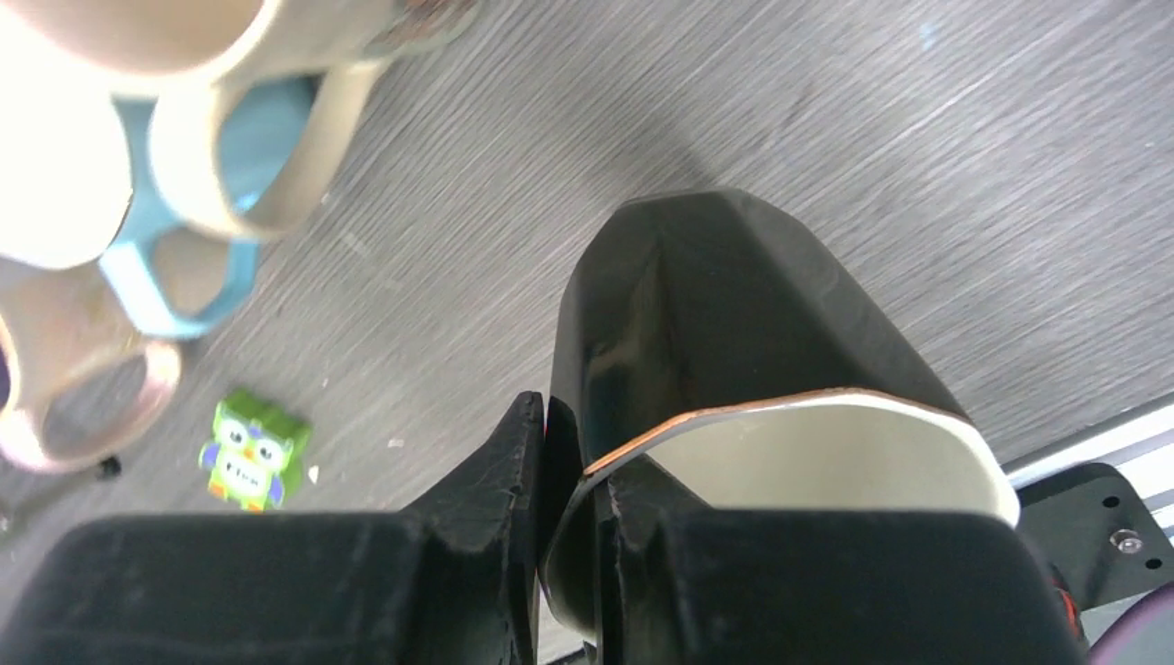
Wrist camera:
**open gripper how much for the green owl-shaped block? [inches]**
2

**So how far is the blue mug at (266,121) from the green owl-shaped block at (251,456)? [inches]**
8

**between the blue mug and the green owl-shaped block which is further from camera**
green owl-shaped block

